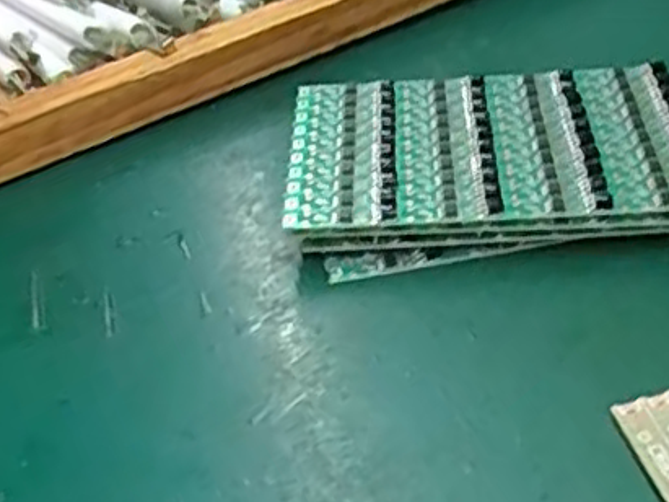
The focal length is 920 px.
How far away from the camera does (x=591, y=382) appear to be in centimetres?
24.4

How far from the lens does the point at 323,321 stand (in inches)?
10.70

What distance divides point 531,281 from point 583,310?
2.0 centimetres

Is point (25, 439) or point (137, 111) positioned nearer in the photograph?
point (25, 439)

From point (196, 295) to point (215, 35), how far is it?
5.02 inches

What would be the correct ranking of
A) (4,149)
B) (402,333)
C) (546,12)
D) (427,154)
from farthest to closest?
(546,12) > (4,149) > (427,154) > (402,333)

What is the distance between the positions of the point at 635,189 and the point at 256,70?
0.536ft

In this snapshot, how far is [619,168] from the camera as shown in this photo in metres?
0.287

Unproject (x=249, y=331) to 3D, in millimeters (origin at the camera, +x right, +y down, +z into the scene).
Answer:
(-25, 24, 273)

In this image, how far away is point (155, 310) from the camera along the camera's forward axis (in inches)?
11.11

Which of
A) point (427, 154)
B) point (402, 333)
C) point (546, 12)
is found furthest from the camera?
point (546, 12)

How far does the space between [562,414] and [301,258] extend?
9.9cm

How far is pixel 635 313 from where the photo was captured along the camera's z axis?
0.263 metres

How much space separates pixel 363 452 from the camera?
0.776 feet

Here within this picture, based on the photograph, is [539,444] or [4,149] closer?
[539,444]

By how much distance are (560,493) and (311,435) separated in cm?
6.3

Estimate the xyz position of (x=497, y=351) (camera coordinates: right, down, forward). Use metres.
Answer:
(0.045, 0.028, 0.258)

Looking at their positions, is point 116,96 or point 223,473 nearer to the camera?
point 223,473

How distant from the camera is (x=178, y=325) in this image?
0.907ft

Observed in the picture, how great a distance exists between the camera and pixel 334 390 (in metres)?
0.252

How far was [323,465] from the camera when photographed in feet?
0.766

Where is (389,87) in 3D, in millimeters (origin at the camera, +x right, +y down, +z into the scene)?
(20, -59, 329)

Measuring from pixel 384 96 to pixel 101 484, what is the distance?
165 millimetres
